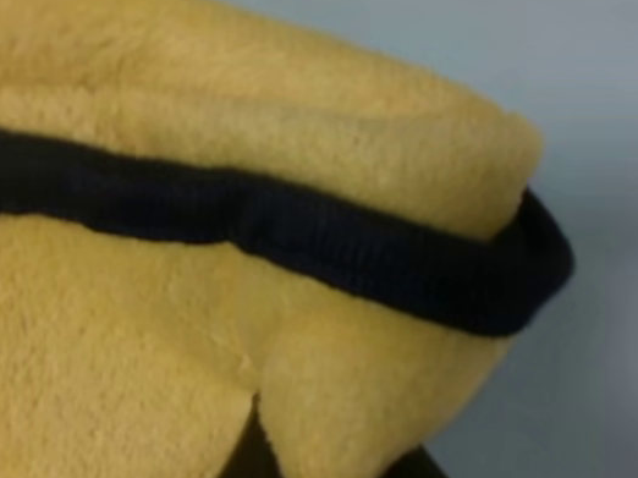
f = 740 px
**I want to know how far point (451, 11) is from the camera. Tell me briefly.**
It's about 17.3 centimeters away.

**What's the depth of point (589, 308) in this frame? Tell me briefly.**
That's 20.6 centimeters.

**How far from the camera would you say point (507, 471) is? Tell me briefly.**
It's 21.0 centimeters away.

**What's the camera's distance to point (633, 465)? Tell me briefly.**
It's roughly 22.5 centimeters from the lens.

**distance camera point (627, 42)
Tell me briefly.**
19.0 centimeters, roughly.

**Point (451, 11) to point (589, 308), how far? Tell me briefly.**
The distance is about 8.9 centimeters.

**i need the depth for point (634, 56)
Tell me briefly.**
About 19.2 centimeters from the camera.

